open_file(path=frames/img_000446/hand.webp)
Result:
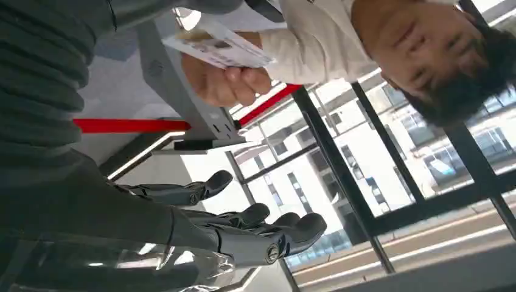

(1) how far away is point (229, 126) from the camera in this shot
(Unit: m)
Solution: approx. 1.24 metres
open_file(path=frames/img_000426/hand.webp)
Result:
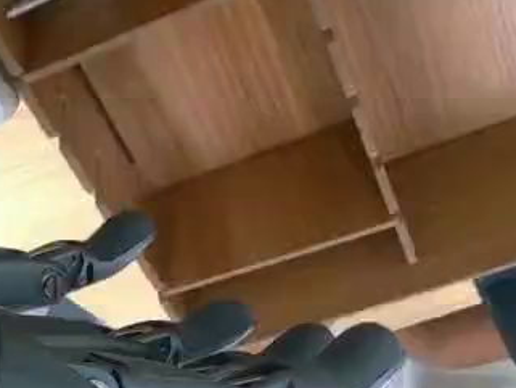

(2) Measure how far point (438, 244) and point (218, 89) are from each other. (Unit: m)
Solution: approx. 0.12 metres
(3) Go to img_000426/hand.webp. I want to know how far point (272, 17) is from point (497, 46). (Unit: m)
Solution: approx. 0.10 metres
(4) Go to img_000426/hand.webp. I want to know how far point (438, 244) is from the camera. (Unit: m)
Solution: approx. 0.30 metres
